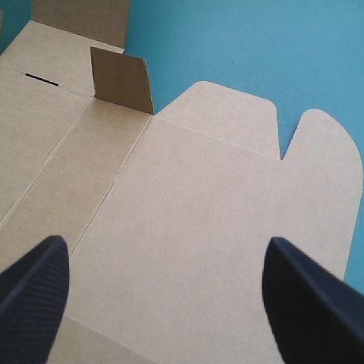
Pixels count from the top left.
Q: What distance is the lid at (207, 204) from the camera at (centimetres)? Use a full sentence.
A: In camera coordinates, the lid at (207, 204) has a depth of 46 centimetres.
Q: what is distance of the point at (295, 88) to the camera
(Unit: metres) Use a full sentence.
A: The camera sees the point at (295, 88) at a depth of 0.56 metres.
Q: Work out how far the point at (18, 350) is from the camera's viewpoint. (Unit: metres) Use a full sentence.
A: Looking through the camera, the point at (18, 350) is about 0.08 metres away.
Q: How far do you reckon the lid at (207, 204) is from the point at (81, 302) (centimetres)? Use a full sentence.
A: The estimated distance from the point at (81, 302) to the lid at (207, 204) is 18 centimetres.
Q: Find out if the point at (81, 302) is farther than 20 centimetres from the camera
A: Yes.
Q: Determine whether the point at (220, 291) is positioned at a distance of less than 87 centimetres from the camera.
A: Yes.
